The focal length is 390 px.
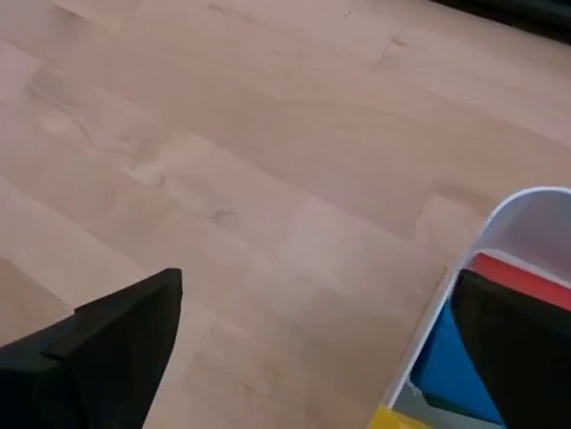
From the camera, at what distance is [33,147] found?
0.29 m

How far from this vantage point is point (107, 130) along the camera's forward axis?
281 mm

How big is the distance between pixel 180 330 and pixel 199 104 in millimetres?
154

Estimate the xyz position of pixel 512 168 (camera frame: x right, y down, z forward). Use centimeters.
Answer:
(13.4, -2.7, 22.6)

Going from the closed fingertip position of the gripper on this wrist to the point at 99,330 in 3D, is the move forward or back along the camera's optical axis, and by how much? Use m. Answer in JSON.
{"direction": "back", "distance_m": 0.043}

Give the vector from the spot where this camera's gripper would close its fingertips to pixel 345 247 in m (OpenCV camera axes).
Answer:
(0.026, 0.001, 0.122)

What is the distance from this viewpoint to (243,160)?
0.842 feet

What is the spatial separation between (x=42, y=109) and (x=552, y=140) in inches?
14.04

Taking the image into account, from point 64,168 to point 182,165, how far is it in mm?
92

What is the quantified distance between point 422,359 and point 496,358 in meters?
0.09

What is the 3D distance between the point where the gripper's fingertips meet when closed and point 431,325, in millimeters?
78

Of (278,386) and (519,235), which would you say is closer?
(519,235)

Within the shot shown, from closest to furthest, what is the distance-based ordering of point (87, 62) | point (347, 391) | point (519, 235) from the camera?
1. point (519, 235)
2. point (347, 391)
3. point (87, 62)

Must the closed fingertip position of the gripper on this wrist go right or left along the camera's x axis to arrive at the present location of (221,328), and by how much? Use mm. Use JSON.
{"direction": "left", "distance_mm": 49}

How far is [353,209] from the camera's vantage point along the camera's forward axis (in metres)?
0.24

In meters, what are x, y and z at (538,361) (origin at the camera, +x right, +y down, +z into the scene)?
(0.050, 0.029, 0.075)

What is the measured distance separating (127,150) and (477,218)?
235mm

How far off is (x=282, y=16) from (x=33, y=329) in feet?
0.91

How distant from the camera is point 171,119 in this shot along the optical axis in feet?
0.90

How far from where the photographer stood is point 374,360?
0.699 feet

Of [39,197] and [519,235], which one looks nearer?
[519,235]

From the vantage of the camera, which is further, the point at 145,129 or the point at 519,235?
the point at 145,129

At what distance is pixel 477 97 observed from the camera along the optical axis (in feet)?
0.79

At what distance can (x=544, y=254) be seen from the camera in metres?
0.19

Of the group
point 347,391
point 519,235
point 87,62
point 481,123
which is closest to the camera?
point 519,235

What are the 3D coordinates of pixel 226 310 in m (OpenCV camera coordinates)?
(-0.036, 0.058, 0.234)

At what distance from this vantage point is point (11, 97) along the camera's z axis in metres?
0.30
